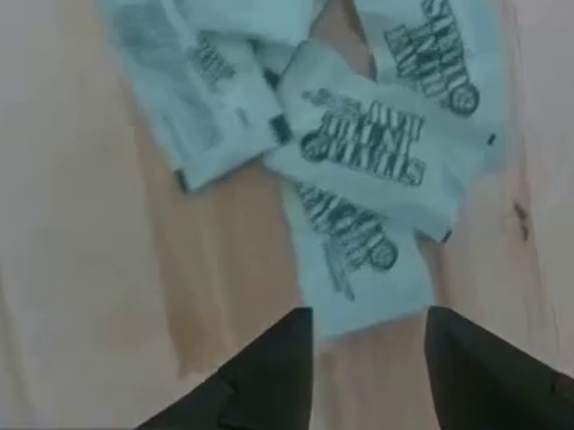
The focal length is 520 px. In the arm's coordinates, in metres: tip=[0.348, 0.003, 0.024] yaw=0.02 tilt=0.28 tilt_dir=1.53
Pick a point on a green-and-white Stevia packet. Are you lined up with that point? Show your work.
Green-and-white Stevia packet: at (363, 274)
Spot straight below the gripper: (355, 293)
Error right in the picture: about 0.002 m
Error up in the picture: about 0.005 m
Picture right, in the arm's axes = (cos(yaw), sin(yaw)) = (cos(0.02), sin(0.02)) = (1.000, 0.020)
Picture up, in the arm's axes = (-sin(yaw), cos(yaw)) = (-0.020, 1.000)
Move = error right * picture right + error up * picture up = 0.002 * (1.000, 0.020) + 0.005 * (-0.020, 1.000) = (0.002, 0.005) m
New position = tip + move = (0.348, 0.003) + (0.002, 0.005) = (0.350, 0.008) m
Distance to move = sqrt(0.002^2 + 0.005^2) = 0.005 m
Lined up (within 0.02 m)? 0.005 < 0.02, so yes
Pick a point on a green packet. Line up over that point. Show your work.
Green packet: at (381, 149)
Spot straight below the gripper: (355, 293)
Error right in the picture: about 0.007 m
Error up in the picture: about 0.040 m
Picture right, in the arm's axes = (cos(yaw), sin(yaw)) = (cos(0.02), sin(0.02)) = (1.000, 0.020)
Picture up, in the arm's axes = (-sin(yaw), cos(yaw)) = (-0.020, 1.000)
Move = error right * picture right + error up * picture up = 0.007 * (1.000, 0.020) + 0.040 * (-0.020, 1.000) = (0.006, 0.040) m
New position = tip + move = (0.348, 0.003) + (0.006, 0.040) = (0.354, 0.043) m
Distance to move = sqrt(0.006^2 + 0.040^2) = 0.040 m
Lined up before the move (within 0.02 m)? 0.040 >= 0.02, so no
